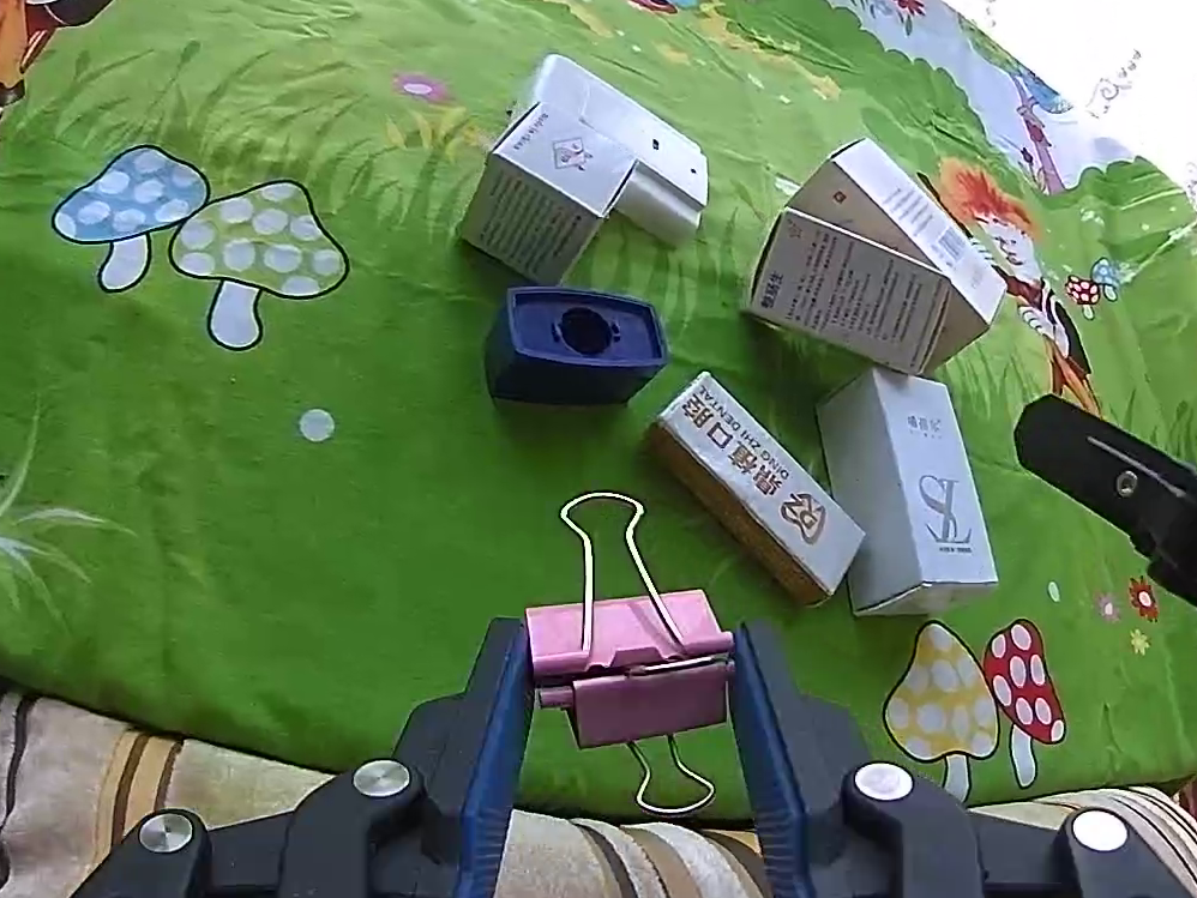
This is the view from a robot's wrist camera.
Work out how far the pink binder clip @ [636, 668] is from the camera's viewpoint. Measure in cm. 11.0 centimetres
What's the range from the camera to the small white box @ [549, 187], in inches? 8.4 inches
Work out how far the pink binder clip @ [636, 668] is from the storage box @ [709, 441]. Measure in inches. 4.9 inches
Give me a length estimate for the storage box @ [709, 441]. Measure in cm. 7.8 centimetres
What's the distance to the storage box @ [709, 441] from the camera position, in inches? 8.9 inches
